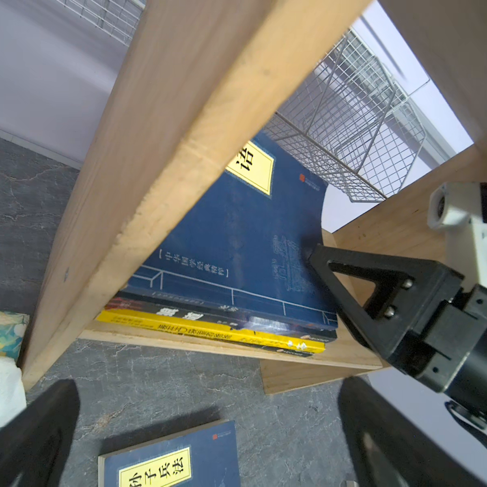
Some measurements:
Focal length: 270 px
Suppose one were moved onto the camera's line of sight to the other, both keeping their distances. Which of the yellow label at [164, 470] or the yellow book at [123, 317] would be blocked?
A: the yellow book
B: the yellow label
B
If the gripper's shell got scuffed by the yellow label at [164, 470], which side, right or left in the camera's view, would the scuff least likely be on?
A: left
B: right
B
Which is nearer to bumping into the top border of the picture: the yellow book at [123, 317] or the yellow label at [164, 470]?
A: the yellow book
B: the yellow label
A
